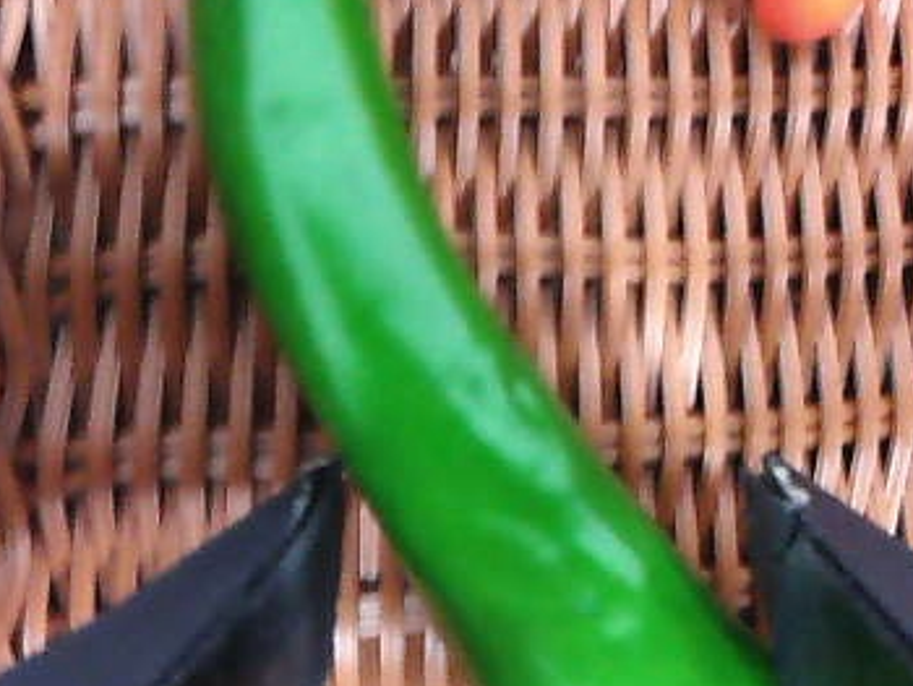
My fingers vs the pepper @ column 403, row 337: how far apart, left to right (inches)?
Just about 0.6 inches left.

